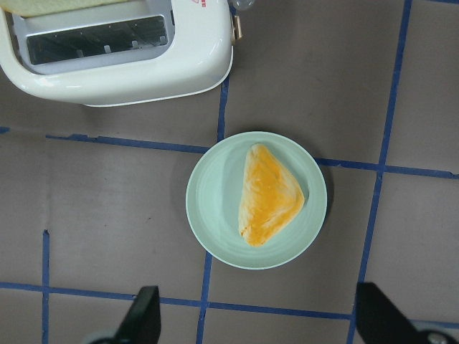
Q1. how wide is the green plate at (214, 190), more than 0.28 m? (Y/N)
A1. N.

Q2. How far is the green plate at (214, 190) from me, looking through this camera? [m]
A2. 0.482 m.

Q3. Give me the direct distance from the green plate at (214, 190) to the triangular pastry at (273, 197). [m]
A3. 0.091 m.

